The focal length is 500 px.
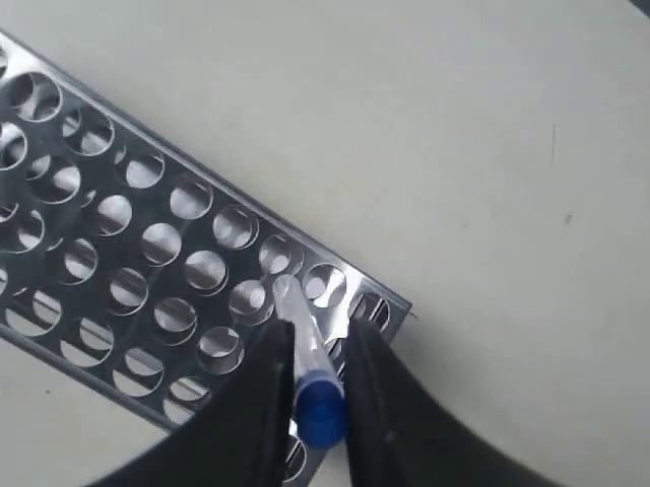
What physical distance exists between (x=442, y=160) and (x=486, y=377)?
15.6 cm

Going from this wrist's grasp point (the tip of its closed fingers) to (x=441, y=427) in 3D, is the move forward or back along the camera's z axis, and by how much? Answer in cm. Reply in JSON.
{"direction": "back", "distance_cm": 4.6}

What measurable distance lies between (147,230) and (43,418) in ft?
0.49

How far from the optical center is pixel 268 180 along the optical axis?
0.33 metres

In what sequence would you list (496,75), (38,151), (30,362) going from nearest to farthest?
(38,151), (30,362), (496,75)

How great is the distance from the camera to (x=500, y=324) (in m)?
0.36

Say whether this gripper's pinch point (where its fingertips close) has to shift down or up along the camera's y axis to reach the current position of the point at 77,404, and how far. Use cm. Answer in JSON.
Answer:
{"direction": "down", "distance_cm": 7.5}

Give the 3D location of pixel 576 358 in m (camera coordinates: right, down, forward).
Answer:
(0.184, 0.099, 0.369)

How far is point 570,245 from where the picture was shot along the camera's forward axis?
373mm

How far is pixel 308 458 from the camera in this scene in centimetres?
24.0

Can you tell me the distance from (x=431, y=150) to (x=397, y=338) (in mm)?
133

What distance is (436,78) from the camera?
0.36 m

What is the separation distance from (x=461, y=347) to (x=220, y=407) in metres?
0.30

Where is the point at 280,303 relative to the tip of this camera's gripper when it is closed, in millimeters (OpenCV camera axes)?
(-19, 6, 114)

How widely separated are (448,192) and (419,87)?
3.00 inches

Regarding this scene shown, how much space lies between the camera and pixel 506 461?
6.6cm

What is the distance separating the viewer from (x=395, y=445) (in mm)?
69

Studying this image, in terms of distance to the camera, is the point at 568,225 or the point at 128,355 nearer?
the point at 128,355

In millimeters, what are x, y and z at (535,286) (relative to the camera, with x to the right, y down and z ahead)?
(154, 46, 365)

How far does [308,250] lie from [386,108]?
0.15m

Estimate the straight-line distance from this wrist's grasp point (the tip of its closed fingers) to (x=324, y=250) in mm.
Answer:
125

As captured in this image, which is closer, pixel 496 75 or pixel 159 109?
pixel 159 109

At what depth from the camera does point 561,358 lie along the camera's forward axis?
0.37 m

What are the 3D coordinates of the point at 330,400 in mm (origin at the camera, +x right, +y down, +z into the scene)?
(2, 42, 118)

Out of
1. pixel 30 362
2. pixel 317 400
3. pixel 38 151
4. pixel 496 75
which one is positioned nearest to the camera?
pixel 317 400

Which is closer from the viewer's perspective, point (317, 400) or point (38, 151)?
point (317, 400)

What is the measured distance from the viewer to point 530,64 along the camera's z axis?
373 millimetres
